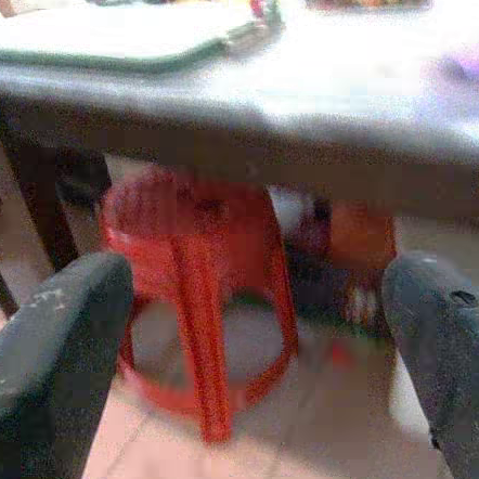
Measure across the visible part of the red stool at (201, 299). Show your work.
Actual span ≈ 49.8 cm
Opposite edges: (186, 181), (219, 440)
Span in the image = √((219 − 186)² + (440 − 181)²) = 261 px
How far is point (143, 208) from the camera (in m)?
0.695
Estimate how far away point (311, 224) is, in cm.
90.3
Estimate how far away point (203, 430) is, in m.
0.839
